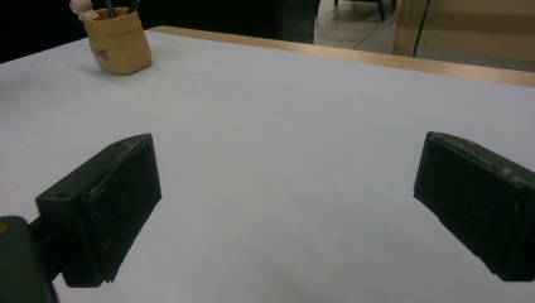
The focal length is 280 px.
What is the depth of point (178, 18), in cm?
108.0
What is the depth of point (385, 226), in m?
0.17
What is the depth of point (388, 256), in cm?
15.8
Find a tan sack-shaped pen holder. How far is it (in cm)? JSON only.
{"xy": [116, 34], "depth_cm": 37.0}
